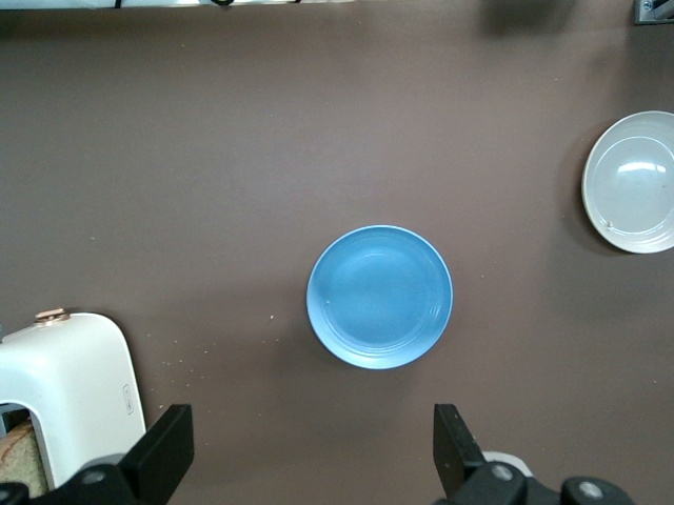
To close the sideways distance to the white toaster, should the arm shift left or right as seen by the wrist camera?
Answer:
left
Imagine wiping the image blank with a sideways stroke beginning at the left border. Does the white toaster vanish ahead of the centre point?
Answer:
yes
